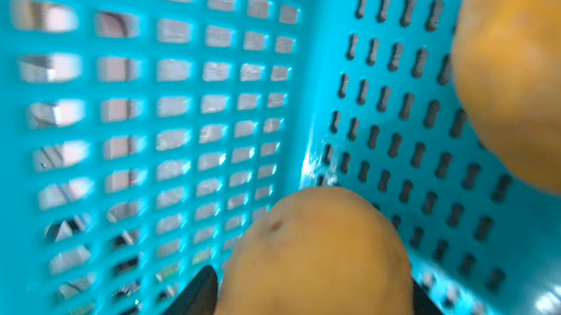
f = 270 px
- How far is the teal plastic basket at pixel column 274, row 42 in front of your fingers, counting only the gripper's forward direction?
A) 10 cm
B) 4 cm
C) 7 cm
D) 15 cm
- B)
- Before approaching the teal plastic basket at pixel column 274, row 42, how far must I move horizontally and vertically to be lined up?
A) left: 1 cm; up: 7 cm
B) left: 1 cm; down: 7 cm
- A)
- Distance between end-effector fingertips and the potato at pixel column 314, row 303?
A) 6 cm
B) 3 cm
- B)
